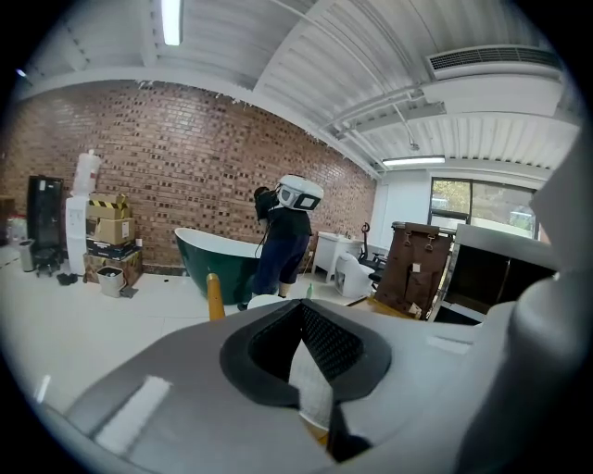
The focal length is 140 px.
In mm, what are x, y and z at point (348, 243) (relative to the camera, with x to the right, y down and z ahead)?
(908, 167, 2348)

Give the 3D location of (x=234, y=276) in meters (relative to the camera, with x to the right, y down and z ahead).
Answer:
(-0.548, 0.381, 1.149)

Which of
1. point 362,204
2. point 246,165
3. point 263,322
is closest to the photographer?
point 263,322

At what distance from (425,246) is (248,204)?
72.13 inches

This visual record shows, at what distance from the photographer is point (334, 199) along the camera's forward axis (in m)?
2.64

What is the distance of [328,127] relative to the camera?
216.1cm

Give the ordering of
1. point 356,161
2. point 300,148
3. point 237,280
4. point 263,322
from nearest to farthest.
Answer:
point 263,322 → point 237,280 → point 300,148 → point 356,161

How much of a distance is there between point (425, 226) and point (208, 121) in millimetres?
2263

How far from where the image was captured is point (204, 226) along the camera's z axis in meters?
1.53

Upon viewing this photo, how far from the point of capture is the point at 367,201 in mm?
3284

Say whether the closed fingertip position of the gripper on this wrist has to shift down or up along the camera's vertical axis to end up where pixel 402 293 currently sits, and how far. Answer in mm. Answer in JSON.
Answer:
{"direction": "down", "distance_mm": 224}

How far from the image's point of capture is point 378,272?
1.74 m

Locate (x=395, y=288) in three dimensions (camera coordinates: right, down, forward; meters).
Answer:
(0.477, 0.267, 0.570)

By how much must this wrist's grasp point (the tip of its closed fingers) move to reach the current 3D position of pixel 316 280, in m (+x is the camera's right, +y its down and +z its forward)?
(0.322, 0.750, 2.160)

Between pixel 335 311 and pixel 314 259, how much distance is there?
8.373 feet

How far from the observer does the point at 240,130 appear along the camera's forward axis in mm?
1506

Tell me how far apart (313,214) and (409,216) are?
2.36 meters

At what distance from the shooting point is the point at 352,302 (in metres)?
0.53

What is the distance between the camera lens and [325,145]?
7.476ft

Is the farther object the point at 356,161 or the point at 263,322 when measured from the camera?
the point at 356,161

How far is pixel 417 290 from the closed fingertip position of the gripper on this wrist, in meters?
0.63

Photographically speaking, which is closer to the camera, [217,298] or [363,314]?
[363,314]

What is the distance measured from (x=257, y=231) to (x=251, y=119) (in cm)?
157.6

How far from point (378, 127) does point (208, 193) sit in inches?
105.89

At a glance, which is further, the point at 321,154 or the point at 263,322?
the point at 321,154

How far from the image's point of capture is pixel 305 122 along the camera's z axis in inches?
76.62

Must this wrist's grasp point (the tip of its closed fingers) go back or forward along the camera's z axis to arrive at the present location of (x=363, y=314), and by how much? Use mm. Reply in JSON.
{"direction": "back", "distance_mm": 31}
